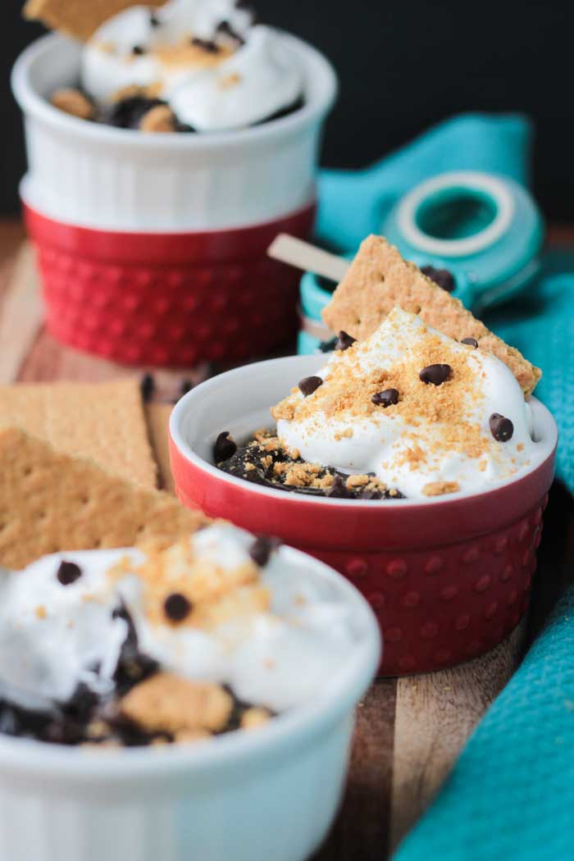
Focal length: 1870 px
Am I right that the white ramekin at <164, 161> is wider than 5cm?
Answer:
Yes.
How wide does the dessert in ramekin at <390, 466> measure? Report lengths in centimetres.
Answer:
8.0cm.
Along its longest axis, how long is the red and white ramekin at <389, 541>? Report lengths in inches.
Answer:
3.5in.
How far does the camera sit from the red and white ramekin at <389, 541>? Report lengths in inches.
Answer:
15.9in.
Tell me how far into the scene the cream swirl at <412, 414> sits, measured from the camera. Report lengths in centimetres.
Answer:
42.2cm.
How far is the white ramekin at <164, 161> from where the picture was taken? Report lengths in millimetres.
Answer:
547mm.
